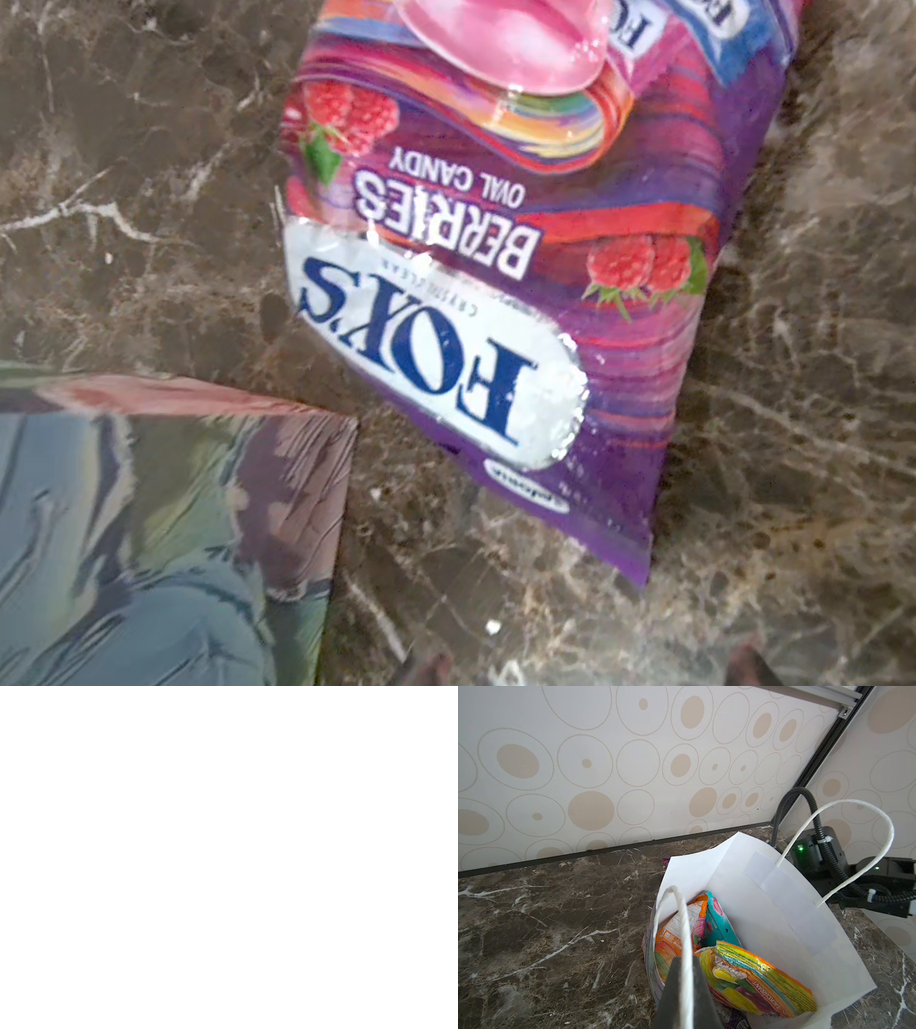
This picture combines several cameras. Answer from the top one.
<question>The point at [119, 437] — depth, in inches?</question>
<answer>5.5 inches, roughly.</answer>
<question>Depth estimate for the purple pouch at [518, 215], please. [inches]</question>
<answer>Maybe 4.7 inches.</answer>
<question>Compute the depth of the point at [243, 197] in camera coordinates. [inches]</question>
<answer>It's roughly 9.7 inches from the lens.</answer>
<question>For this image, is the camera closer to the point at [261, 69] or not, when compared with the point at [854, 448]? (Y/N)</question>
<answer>N</answer>
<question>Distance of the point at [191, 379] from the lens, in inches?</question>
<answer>Maybe 9.6 inches.</answer>
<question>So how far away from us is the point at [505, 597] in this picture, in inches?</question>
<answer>About 6.0 inches.</answer>
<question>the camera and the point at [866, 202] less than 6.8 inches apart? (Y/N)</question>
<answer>Y</answer>
